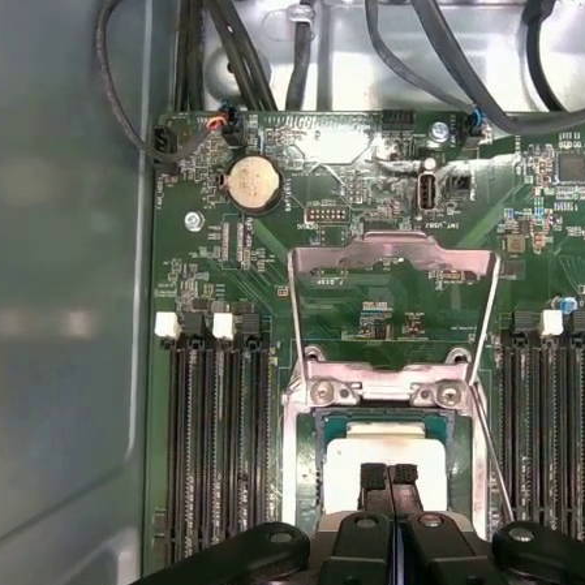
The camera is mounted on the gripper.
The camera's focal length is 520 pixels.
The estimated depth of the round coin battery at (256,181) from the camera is 19 centimeters.
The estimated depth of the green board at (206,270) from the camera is 20 centimeters.
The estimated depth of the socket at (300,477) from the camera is 19 centimeters.
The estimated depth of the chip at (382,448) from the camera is 18 centimeters.
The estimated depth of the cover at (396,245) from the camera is 20 centimeters.
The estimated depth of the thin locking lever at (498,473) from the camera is 19 centimeters.
